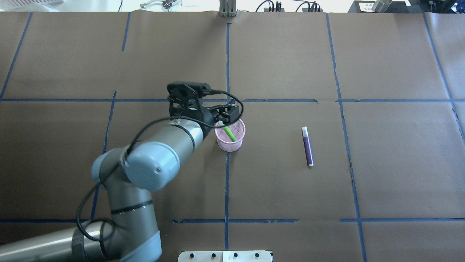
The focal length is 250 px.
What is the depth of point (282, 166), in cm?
81.9
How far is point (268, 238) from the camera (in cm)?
74.0
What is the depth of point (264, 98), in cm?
90.2
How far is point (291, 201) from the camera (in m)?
0.78
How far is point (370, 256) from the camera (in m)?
0.73
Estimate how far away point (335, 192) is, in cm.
78.9
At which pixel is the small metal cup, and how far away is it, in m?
(380, 6), 1.078 m
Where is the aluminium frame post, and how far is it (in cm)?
(227, 8), 99.3 cm
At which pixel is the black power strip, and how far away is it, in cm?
(271, 8), 113.1 cm
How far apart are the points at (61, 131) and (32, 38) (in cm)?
43.6
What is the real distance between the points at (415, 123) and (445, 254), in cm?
40.4
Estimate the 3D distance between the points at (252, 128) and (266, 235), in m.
0.34
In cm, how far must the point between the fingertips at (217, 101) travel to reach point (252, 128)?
22.5
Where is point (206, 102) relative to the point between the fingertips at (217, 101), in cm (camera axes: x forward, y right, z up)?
22.2, -5.2, 2.3
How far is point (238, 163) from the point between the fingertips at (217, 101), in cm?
24.4
